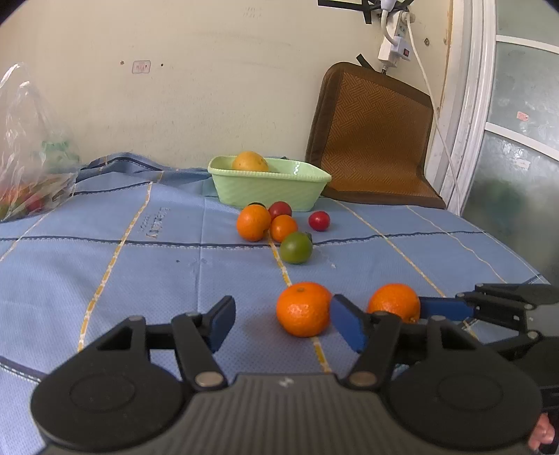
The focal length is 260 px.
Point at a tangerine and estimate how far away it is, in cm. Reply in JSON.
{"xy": [303, 309], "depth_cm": 16.1}
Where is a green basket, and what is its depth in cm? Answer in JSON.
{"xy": [269, 191], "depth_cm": 33.9}
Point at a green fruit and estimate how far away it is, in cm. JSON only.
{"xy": [296, 247], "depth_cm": 23.6}
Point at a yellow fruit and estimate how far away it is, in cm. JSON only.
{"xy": [250, 162], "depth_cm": 41.5}
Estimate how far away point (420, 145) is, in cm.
62.3
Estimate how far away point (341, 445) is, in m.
0.038
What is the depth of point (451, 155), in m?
0.624
